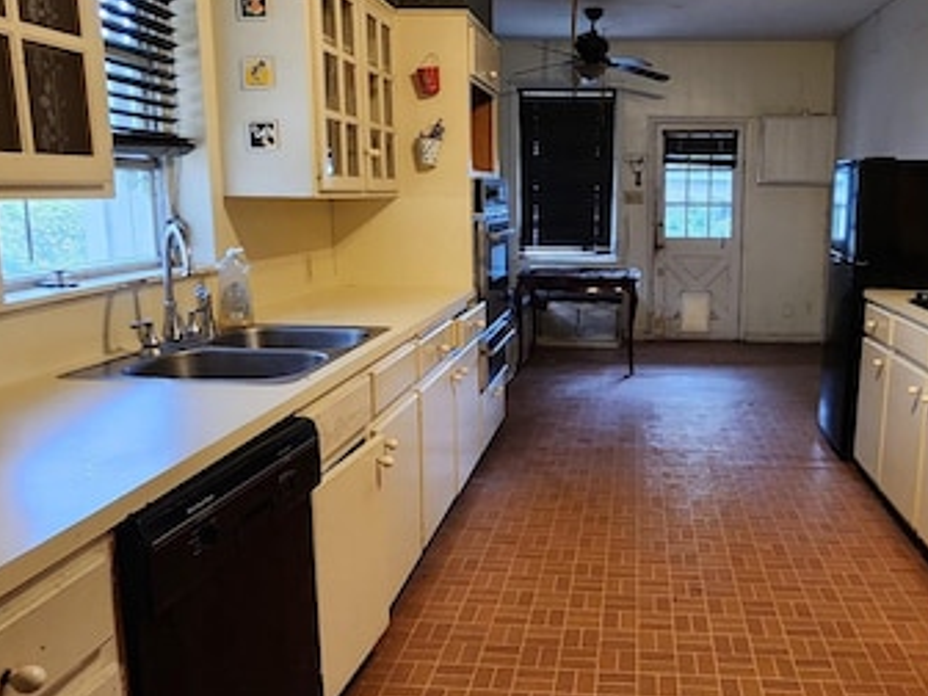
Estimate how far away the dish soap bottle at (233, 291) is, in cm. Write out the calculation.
Edges: (235, 246), (235, 326)
Physical size ≈ 25.2 cm
Size in the image = 326 - 246 = 80 px
Focal length ≈ 810 px
Depth = focal length × physical size / size in the image = 810 × 25.2 / 80 = 255.2 cm
